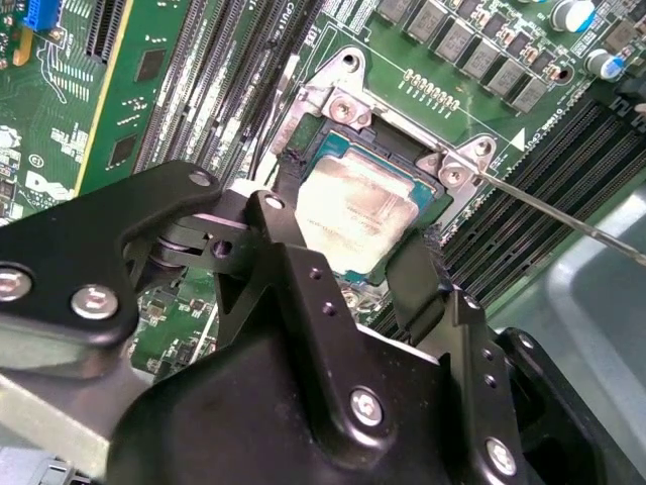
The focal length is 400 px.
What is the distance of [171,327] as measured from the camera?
19.8 cm

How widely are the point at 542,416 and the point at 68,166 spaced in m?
0.171

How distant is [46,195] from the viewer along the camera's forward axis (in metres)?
0.156

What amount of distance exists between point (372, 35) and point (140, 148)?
3.37 inches

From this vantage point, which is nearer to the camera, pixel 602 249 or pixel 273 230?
pixel 273 230

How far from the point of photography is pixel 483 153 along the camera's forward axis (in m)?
0.144

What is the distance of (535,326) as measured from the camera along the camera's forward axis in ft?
0.553

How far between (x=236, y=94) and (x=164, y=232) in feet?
0.196

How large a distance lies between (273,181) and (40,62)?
8.4 cm

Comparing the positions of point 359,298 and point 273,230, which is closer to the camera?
point 273,230

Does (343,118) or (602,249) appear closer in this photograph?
(343,118)

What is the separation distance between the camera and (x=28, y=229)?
6.5 cm

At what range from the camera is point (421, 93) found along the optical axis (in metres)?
0.132

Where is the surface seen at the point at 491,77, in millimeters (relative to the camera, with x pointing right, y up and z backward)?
(53, 51, -123)

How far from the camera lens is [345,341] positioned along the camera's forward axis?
0.237 feet

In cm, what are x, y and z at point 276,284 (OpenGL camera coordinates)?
(-1.0, -0.9, -8.6)

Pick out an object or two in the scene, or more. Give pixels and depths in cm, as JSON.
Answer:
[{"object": "thin lever rod", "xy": [550, 209], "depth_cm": 11.1}]

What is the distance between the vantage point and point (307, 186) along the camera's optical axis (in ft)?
0.467
